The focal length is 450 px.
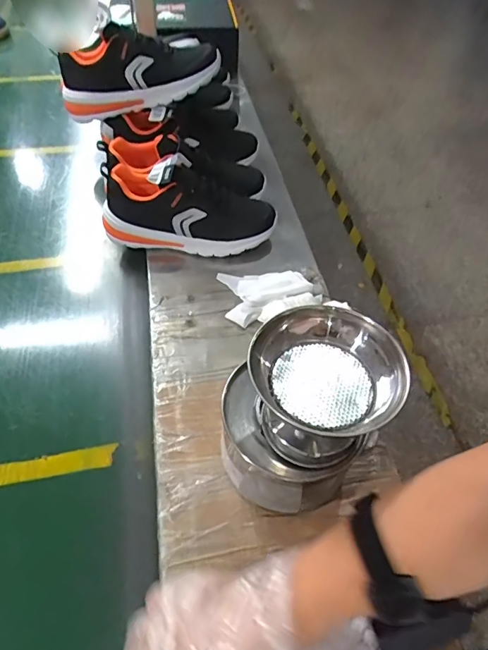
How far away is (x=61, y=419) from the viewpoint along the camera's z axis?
57.1 centimetres

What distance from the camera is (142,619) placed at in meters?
0.353

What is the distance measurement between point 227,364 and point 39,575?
0.310 meters

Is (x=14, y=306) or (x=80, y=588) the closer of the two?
(x=80, y=588)

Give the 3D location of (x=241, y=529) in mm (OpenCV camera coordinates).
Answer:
(-3, 212, 470)

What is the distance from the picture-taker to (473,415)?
5.014 ft

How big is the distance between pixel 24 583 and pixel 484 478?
45.0 cm

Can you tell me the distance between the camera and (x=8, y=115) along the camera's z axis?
43.30 inches

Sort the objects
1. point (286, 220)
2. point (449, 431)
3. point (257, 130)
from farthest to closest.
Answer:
point (449, 431), point (257, 130), point (286, 220)

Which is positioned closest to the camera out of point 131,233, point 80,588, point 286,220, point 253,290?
point 80,588

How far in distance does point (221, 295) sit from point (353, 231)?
172.3 cm

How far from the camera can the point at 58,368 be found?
617mm

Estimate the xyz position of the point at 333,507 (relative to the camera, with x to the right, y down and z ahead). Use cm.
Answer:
(9.6, 19.7, 48.8)

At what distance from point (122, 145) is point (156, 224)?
17.3cm

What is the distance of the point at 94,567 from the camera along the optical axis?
1.562 ft

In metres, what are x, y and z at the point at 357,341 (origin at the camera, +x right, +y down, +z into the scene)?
(0.097, 0.014, 0.390)

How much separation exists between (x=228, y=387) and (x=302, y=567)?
17.7 cm

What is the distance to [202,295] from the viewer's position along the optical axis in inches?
26.90

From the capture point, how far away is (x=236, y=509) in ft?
1.573

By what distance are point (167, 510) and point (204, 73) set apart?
695 mm

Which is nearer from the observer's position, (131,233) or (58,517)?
(58,517)

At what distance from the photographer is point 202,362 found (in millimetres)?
602

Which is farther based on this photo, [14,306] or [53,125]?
[53,125]
